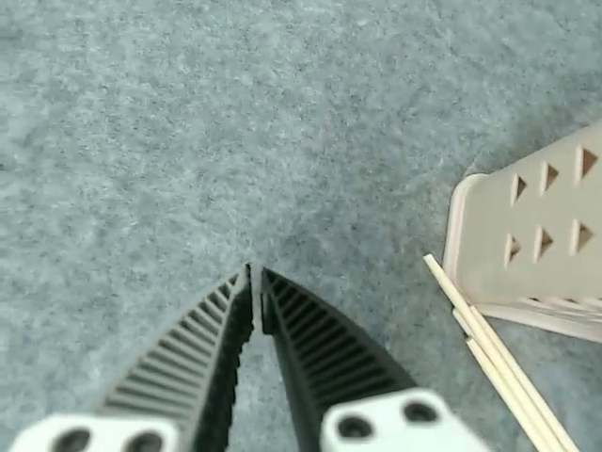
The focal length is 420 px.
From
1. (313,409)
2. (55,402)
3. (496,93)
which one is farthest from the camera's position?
(496,93)

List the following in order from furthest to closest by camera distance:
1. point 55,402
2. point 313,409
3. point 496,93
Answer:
1. point 496,93
2. point 55,402
3. point 313,409

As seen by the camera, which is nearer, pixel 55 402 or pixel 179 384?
pixel 179 384

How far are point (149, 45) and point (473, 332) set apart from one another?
0.206 m

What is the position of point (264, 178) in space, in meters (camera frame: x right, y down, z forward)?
(-0.017, -0.024, 0.201)

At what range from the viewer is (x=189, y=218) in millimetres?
192

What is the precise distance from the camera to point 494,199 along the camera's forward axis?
0.194 m

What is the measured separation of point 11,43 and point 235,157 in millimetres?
117

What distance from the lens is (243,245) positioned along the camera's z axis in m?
0.193

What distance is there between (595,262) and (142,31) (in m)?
0.213

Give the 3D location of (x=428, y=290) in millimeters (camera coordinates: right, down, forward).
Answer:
(60, 29, 201)

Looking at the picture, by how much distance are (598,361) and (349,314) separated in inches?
4.96

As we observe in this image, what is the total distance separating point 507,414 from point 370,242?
10.1 centimetres

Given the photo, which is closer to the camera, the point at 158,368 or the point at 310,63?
the point at 158,368

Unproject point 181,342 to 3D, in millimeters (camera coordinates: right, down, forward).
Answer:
(-27, 26, 98)

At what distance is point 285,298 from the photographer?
0.116 metres

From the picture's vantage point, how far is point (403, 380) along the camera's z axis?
8.4 centimetres

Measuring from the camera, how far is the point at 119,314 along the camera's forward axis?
18.0cm

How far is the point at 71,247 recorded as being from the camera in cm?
18.2

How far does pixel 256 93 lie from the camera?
0.209 metres

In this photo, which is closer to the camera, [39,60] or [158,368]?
[158,368]

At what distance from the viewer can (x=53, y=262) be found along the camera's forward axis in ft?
0.589

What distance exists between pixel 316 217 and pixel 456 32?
14.4 centimetres
